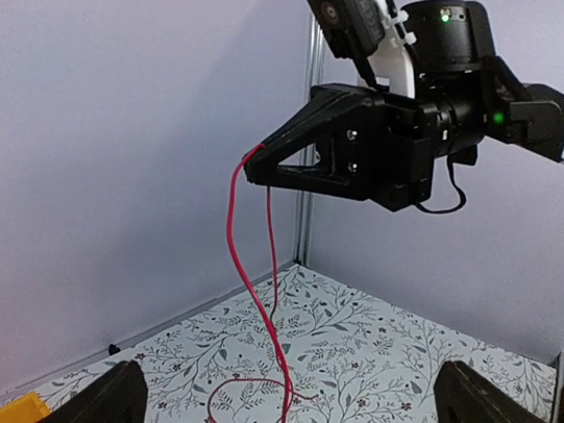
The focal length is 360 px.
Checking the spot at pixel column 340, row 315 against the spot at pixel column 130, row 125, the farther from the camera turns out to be the spot at pixel column 340, row 315.
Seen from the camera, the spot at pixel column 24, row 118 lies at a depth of 401 mm.
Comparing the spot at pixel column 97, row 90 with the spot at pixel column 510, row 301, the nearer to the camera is the spot at pixel column 97, row 90.
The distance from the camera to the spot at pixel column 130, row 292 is 620 mm.
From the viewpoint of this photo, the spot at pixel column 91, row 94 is 470 mm away.
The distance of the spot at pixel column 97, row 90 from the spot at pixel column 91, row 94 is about 12 mm.
